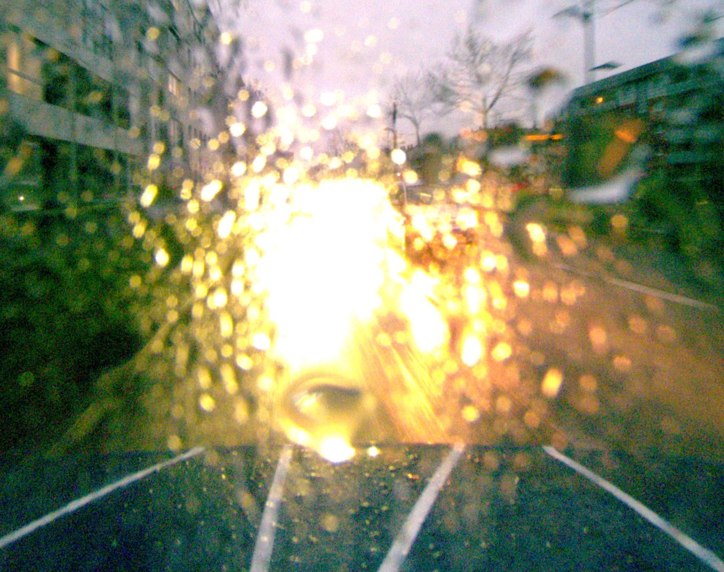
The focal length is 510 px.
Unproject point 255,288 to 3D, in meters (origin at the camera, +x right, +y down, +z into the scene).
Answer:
(-1.86, 0.02, 8.60)

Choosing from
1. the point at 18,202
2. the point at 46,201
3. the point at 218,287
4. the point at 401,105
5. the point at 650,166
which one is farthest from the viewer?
the point at 650,166

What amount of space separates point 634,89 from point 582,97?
40.1 ft

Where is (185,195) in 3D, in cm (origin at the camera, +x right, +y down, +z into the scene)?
(-1512, -754, 4057)

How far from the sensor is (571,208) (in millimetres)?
16319

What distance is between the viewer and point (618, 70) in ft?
48.2

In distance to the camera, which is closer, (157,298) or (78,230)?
(157,298)

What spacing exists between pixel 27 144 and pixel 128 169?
14390 mm

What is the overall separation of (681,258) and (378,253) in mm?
5949

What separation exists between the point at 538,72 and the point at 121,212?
65.9 ft

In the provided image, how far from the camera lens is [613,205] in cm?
1444

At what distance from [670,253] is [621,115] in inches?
2711

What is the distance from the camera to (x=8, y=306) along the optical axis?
554cm

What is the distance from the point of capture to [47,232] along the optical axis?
12.4 metres

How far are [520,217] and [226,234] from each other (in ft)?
36.0

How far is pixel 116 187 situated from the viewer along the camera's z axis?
81.3 ft

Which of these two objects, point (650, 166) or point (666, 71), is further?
point (650, 166)

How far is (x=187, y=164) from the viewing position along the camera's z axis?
40488mm

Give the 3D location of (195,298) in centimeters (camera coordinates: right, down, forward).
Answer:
(-247, 17, 728)

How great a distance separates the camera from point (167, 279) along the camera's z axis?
315 inches

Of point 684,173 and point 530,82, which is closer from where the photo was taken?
point 530,82

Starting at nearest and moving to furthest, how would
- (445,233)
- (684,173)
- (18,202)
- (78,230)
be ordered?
(445,233) < (78,230) < (18,202) < (684,173)

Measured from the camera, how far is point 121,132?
24845 millimetres
